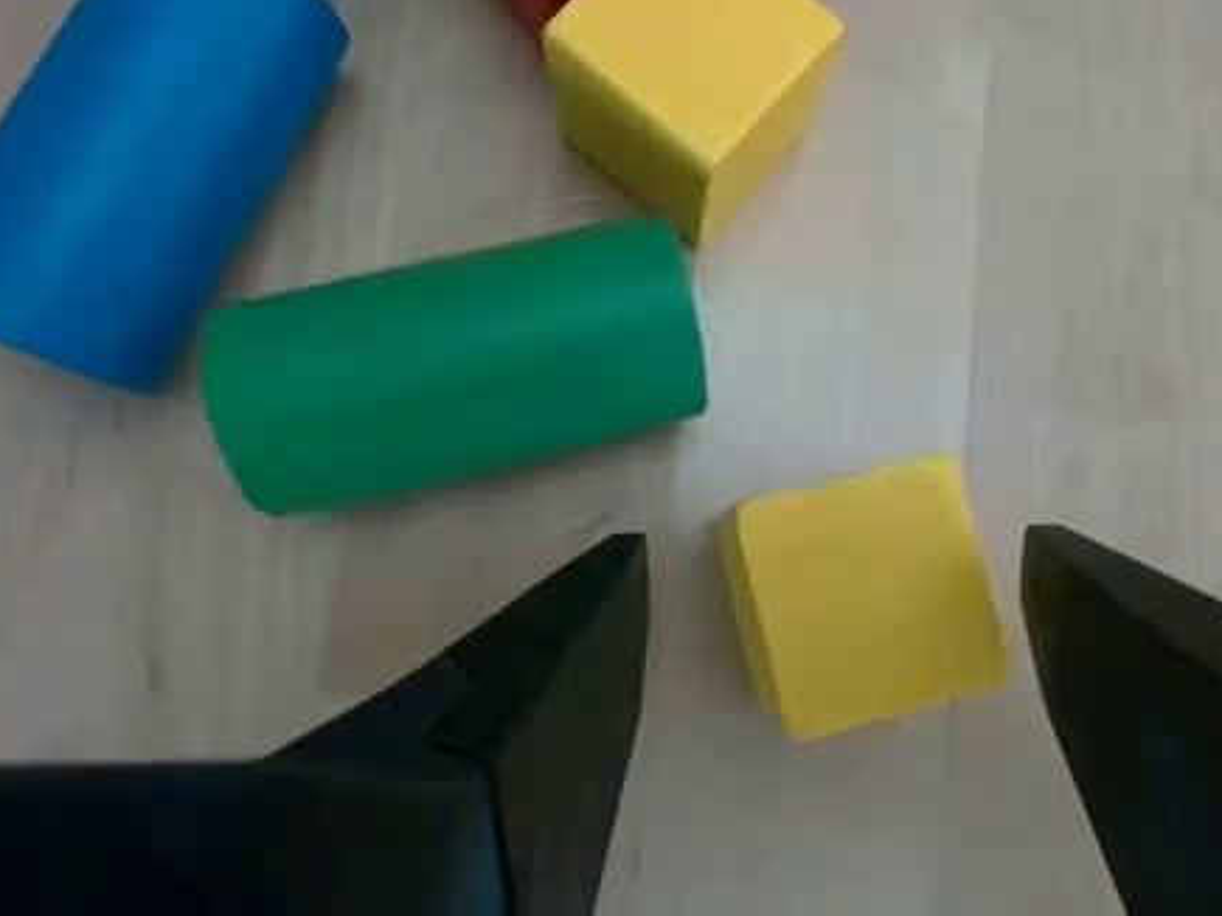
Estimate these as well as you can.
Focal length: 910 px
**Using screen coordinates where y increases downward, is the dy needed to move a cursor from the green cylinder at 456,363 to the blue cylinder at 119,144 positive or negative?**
Negative

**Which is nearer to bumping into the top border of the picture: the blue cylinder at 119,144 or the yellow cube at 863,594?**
The blue cylinder

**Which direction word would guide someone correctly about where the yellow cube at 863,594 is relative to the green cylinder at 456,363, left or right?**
Right

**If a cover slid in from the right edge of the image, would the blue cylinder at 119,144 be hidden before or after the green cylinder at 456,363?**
After

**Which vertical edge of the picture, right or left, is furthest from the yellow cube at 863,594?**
Left

